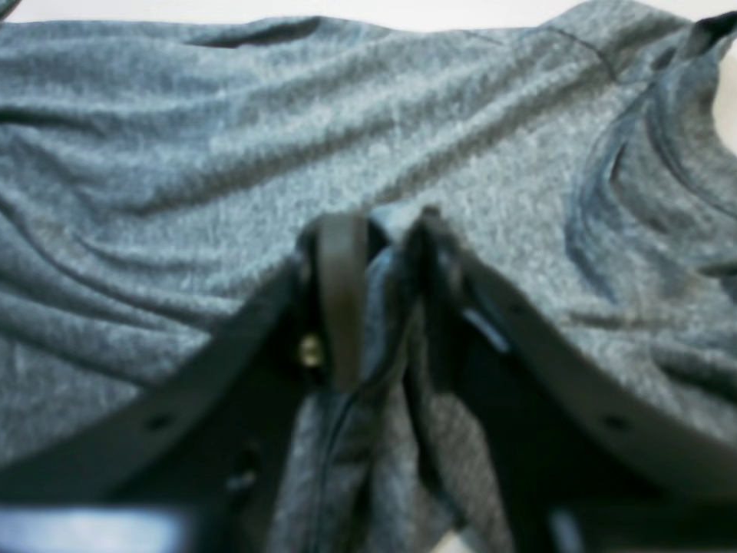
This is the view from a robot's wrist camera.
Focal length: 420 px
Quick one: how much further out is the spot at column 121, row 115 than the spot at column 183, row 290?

Close to 0.045 m.

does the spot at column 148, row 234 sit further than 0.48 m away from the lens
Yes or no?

No

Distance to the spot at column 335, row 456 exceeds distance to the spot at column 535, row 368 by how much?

The spot at column 335, row 456 is farther by 0.087 m.

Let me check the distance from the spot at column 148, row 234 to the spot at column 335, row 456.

It's about 0.162 m.

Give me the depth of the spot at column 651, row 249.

The spot at column 651, row 249 sits about 0.170 m away.

